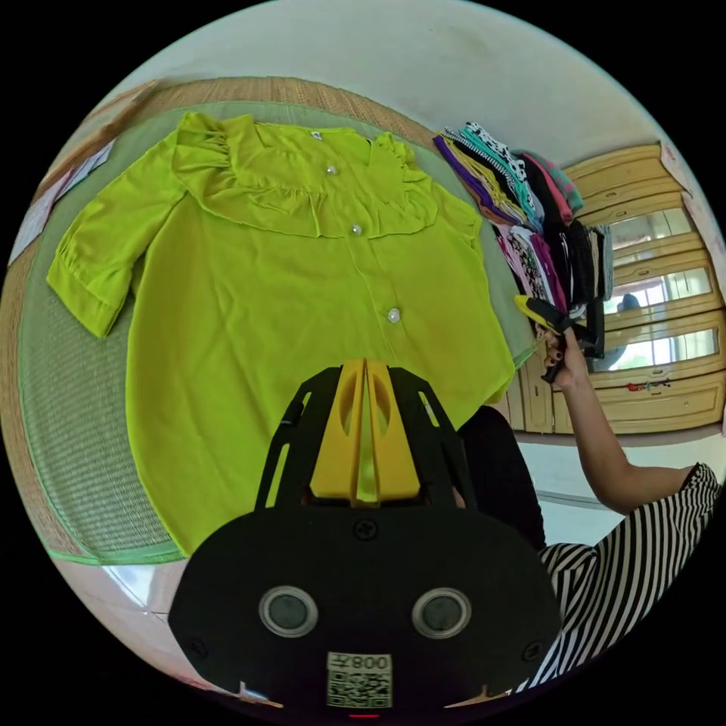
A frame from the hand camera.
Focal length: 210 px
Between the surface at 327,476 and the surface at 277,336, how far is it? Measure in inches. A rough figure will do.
7 in.
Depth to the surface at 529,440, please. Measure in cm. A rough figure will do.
137 cm.
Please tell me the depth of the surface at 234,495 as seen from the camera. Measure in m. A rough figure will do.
0.16 m.
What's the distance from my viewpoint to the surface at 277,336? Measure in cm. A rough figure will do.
20 cm.
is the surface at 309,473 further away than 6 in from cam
No.
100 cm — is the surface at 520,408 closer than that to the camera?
No.
